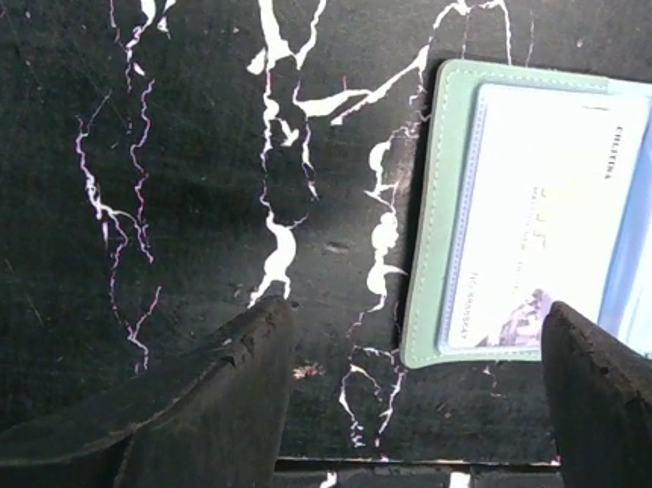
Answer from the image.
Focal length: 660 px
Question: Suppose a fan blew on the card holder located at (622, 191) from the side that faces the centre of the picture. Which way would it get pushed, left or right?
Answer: right

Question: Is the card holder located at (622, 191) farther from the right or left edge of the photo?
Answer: left

